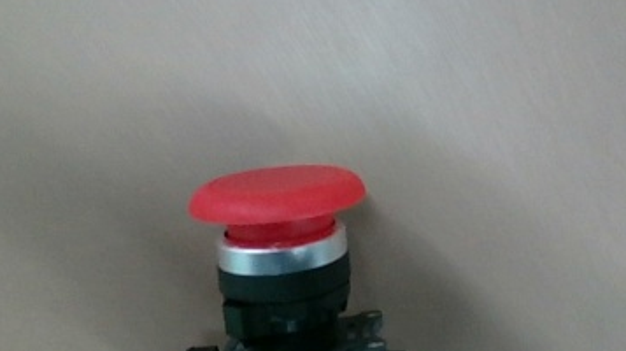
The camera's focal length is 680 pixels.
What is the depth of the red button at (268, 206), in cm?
15.2
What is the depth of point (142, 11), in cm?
17.6
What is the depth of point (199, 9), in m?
0.176
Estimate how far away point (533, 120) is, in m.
0.178
